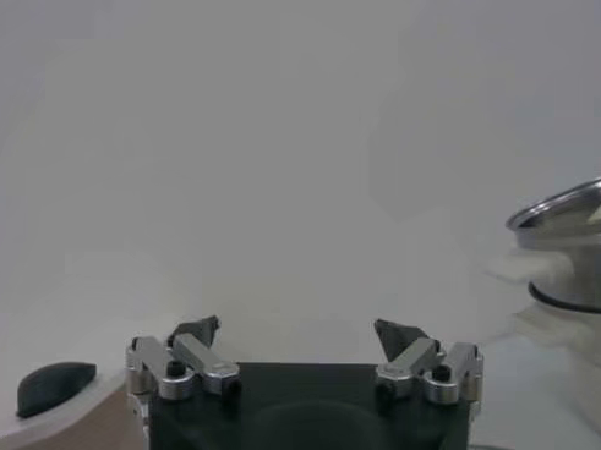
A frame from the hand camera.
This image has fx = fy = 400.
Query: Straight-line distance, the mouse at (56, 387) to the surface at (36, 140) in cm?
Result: 42.0 centimetres.
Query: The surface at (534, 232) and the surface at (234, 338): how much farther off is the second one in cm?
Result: 32.4 centimetres.
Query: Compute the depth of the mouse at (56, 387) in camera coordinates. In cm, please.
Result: 44.5 centimetres.
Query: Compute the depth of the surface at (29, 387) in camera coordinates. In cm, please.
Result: 43.5 centimetres.
